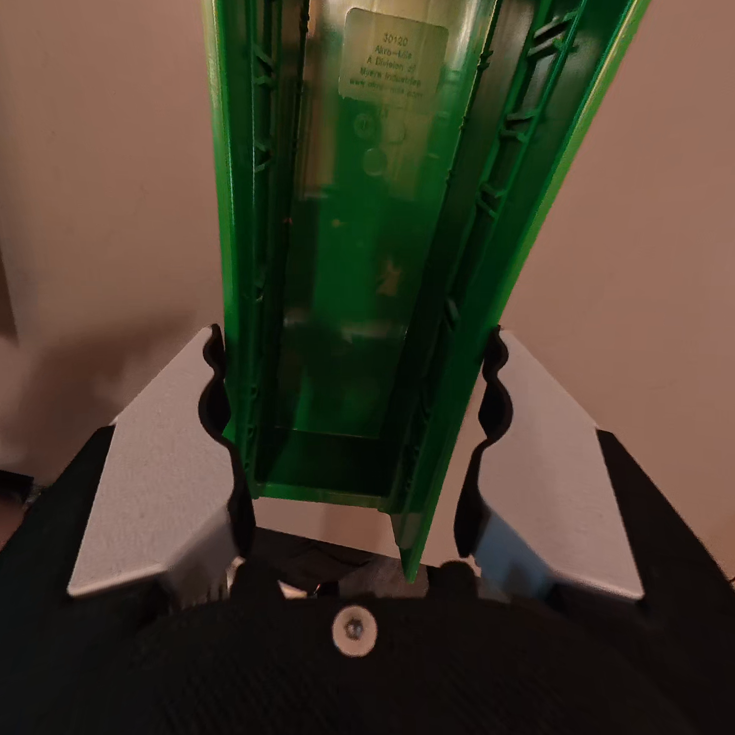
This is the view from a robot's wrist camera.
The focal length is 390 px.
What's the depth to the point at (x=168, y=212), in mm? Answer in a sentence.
The depth of the point at (x=168, y=212) is 228 mm.
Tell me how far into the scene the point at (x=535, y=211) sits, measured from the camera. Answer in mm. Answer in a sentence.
In this image, the depth of the point at (x=535, y=211) is roughly 111 mm.
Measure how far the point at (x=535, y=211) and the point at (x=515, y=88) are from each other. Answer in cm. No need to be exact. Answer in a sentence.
The segment joining the point at (x=535, y=211) and the point at (x=515, y=88) has a length of 5 cm.
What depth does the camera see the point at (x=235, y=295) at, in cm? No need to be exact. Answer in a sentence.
The camera is separated from the point at (x=235, y=295) by 13 cm.
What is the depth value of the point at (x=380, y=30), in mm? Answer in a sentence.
The point at (x=380, y=30) sits 148 mm from the camera.
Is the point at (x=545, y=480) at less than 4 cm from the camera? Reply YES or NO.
NO
